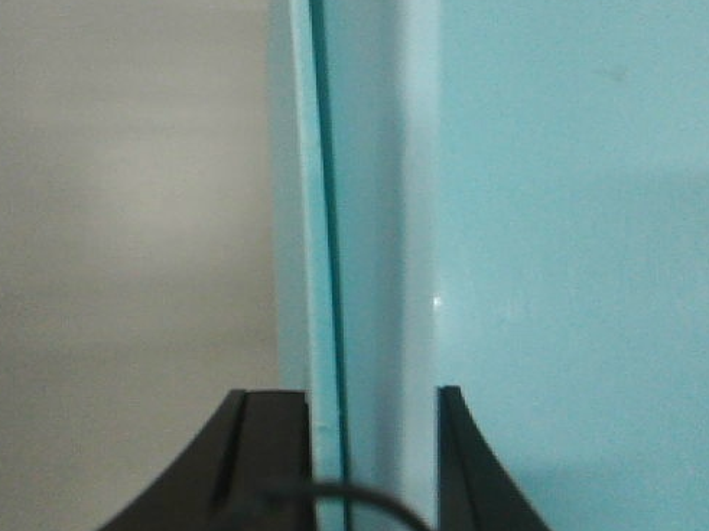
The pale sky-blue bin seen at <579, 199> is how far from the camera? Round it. approximately 20 centimetres
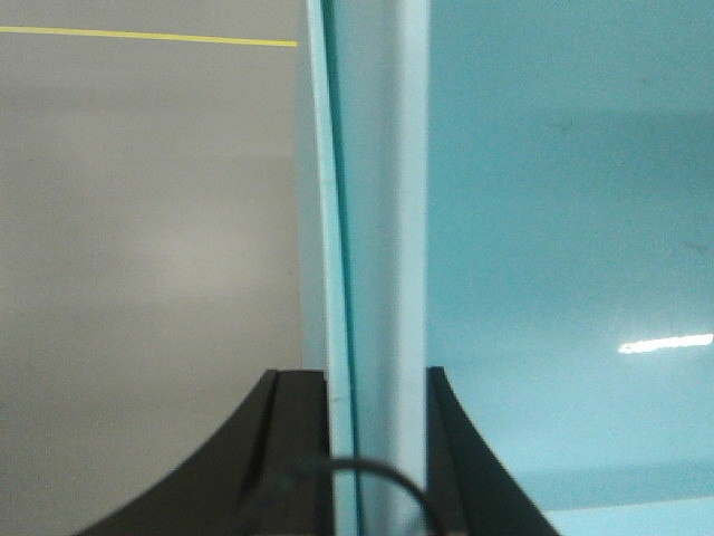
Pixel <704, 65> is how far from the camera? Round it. approximately 20 centimetres
